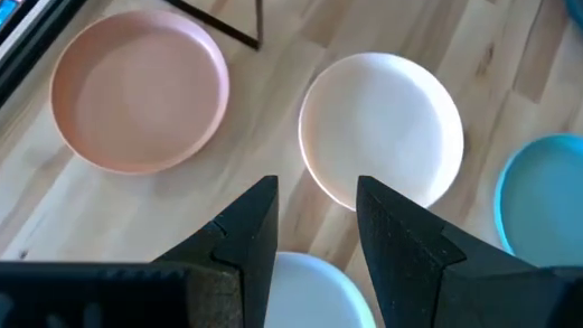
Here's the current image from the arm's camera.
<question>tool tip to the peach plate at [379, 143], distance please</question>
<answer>Around 323 millimetres to the peach plate at [379, 143].</answer>
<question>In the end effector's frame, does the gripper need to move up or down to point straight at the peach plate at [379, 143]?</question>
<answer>You'd move down.</answer>
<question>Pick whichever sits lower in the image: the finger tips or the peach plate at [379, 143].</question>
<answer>In the image, the finger tips appear lower than the peach plate at [379, 143].</answer>
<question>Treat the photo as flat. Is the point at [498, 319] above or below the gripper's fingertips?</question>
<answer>In the photo, the point at [498, 319] is below the gripper's fingertips.</answer>
